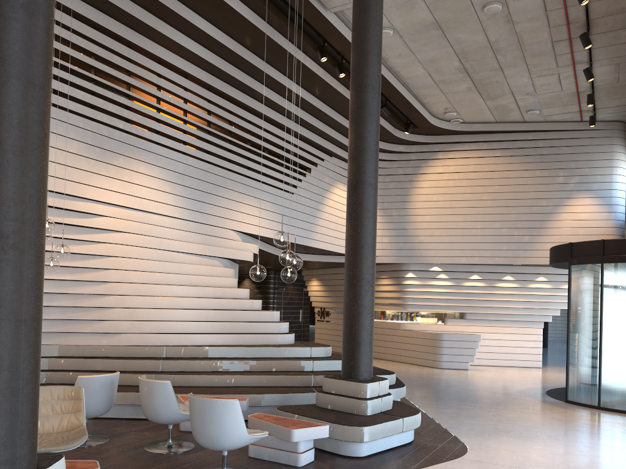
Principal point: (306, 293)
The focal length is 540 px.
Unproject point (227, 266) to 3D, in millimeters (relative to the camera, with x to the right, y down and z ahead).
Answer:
(-1444, -475, 9773)

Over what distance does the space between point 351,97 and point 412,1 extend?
272cm

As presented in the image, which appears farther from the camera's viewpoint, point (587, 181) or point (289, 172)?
point (587, 181)

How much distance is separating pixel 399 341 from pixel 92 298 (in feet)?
31.2

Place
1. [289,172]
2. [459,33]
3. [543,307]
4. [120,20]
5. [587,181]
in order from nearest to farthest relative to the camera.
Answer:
[120,20] → [459,33] → [289,172] → [587,181] → [543,307]

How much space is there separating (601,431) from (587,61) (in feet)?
22.0

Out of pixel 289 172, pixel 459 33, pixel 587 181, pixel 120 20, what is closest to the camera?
pixel 120 20

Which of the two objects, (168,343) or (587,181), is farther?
(587,181)

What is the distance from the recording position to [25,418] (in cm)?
263

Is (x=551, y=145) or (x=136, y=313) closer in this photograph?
(x=136, y=313)

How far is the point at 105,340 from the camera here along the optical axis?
24.9ft

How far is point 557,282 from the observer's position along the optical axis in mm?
14175

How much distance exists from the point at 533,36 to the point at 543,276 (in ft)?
22.5

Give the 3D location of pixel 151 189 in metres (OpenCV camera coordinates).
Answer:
(-2.33, -1.56, 8.08)

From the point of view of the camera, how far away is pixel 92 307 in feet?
25.5

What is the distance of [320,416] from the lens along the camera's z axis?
5942mm

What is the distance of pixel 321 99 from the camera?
11.0 meters

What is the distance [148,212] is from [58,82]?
2128mm

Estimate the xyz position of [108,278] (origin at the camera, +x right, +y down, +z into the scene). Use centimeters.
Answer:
(-277, -20, 754)

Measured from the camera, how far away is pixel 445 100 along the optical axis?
11.9 metres

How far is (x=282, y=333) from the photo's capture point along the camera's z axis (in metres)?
8.89

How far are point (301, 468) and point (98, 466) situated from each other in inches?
79.4

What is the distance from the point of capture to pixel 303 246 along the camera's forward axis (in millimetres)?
12462
